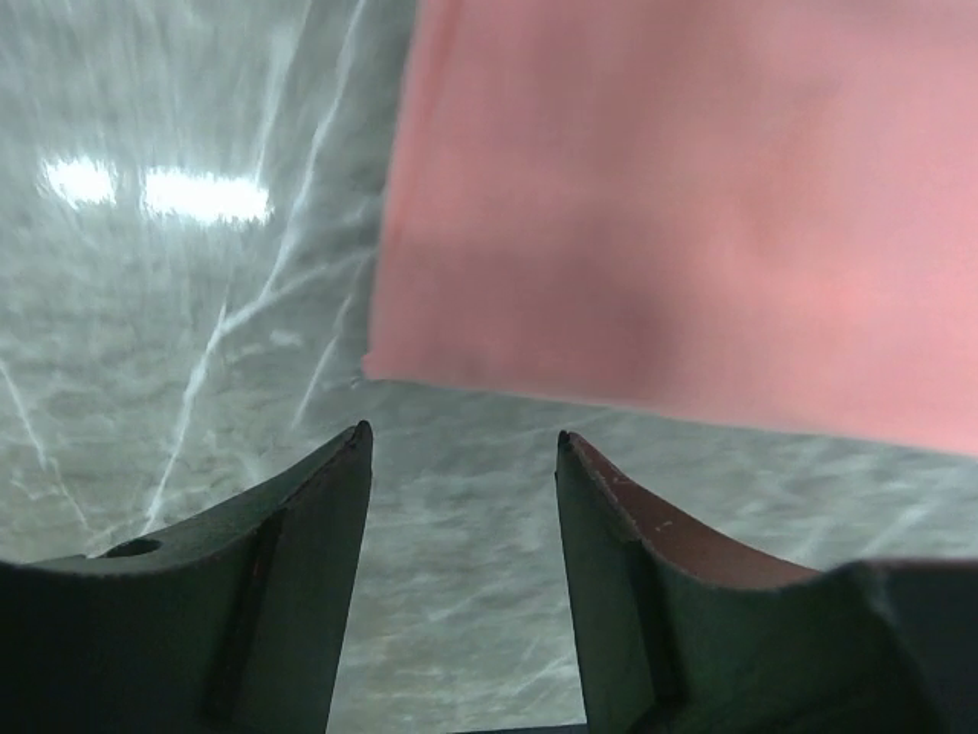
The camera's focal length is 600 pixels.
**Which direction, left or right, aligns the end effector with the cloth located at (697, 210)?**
Right.

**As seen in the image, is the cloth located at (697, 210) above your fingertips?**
Yes.

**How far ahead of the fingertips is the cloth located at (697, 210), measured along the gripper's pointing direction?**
About 2.4in.

